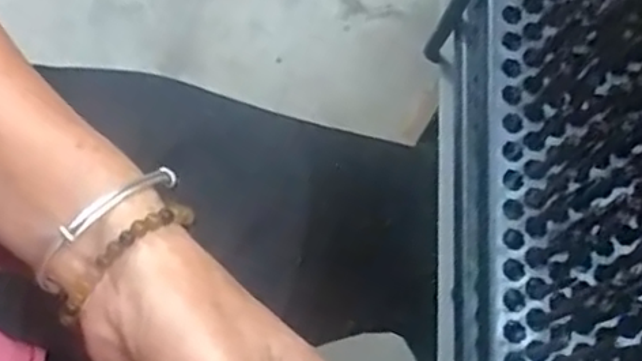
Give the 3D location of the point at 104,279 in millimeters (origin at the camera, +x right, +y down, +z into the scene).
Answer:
(-75, 34, 255)

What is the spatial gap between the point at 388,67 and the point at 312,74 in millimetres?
107

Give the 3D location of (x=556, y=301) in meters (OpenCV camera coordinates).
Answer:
(0.088, 0.046, 0.289)

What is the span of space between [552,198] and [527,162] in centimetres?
1.8

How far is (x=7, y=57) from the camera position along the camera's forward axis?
0.966 feet

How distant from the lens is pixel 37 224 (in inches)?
10.88

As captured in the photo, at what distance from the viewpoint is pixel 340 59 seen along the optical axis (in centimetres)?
109.6

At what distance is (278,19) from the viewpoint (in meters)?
1.096

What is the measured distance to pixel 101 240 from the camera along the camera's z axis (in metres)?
0.261

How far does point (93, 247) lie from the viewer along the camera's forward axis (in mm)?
263

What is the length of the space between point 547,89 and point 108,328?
19.4 cm

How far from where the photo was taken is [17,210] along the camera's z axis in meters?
0.278

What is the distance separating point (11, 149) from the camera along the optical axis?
0.277 m

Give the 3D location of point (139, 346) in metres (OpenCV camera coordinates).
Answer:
(-0.061, 0.056, 0.247)

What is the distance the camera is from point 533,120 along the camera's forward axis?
1.018ft

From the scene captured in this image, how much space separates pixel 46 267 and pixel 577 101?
0.706 feet
